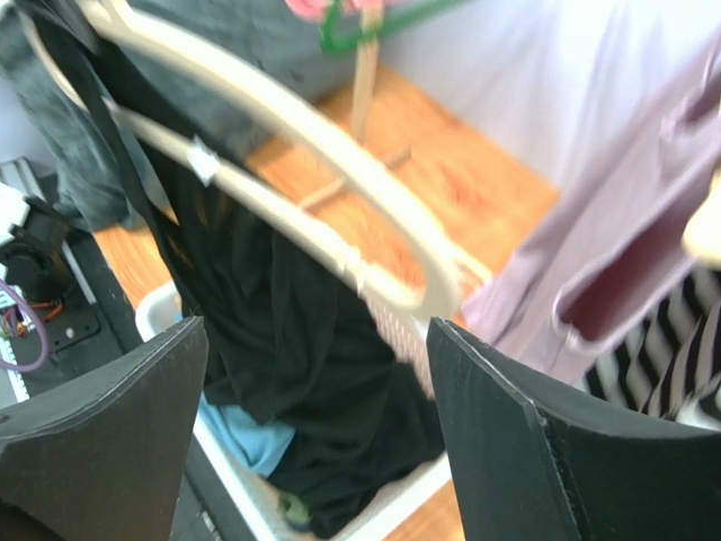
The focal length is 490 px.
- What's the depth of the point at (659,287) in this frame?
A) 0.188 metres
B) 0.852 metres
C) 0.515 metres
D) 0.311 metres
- D
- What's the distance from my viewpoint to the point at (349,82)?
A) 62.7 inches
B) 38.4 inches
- B
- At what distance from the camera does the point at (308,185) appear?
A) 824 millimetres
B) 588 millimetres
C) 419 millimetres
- A
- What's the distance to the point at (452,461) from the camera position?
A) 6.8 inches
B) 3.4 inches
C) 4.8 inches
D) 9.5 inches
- C
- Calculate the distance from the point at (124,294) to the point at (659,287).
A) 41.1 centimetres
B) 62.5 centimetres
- B
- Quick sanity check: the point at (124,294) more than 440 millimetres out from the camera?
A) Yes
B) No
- A
